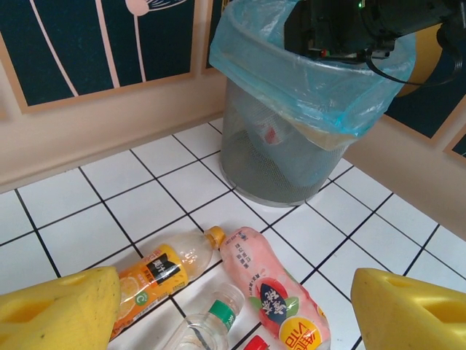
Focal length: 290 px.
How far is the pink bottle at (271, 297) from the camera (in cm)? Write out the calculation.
Physical size ≈ 5.9 cm
Opposite edges: (256, 309), (295, 280)
Size in the image = √((295 - 256)² + (309 - 280)²) = 49 px
Depth = focal length × physical size / size in the image = 290 × 5.9 / 49 = 34.9 cm
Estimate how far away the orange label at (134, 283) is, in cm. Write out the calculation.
Physical size ≈ 5.1 cm
Opposite edges: (126, 271), (151, 306)
Size in the image = √((151 - 126)² + (306 - 271)²) = 43 px
Depth = focal length × physical size / size in the image = 290 × 5.1 / 43 = 34.4 cm
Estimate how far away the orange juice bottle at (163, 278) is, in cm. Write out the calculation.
Physical size ≈ 5.5 cm
Opposite edges: (147, 256), (173, 292)
Size in the image = √((173 - 147)² + (292 - 256)²) = 44 px
Depth = focal length × physical size / size in the image = 290 × 5.5 / 44 = 36.2 cm
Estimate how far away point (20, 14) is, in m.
0.373
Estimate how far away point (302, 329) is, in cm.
31.7
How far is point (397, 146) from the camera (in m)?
0.639
